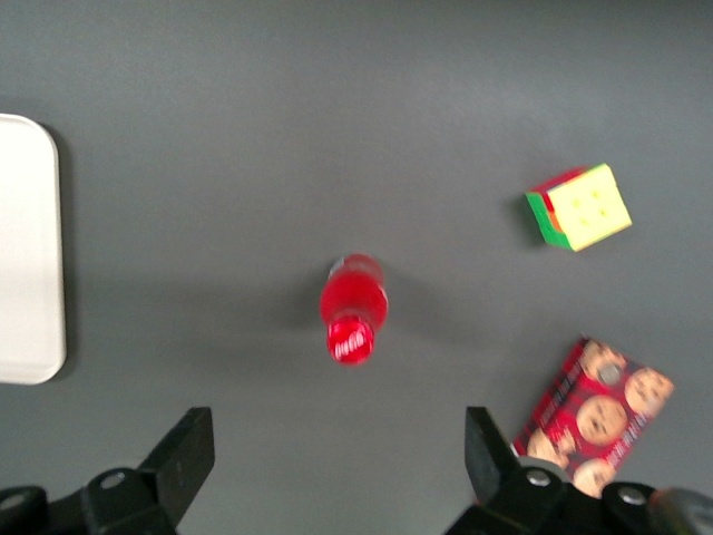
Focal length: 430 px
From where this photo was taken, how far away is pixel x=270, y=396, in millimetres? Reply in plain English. Pixel x=270, y=396 sits about 461mm away.
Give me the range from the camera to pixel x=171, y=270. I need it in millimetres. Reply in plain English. 435mm or so.
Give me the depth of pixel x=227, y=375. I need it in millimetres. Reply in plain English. Depth: 456mm.
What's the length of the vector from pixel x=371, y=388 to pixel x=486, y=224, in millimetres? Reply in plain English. About 210mm.
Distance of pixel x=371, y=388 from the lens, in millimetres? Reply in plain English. I'd estimate 461mm.
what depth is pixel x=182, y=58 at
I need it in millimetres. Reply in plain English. About 398mm.
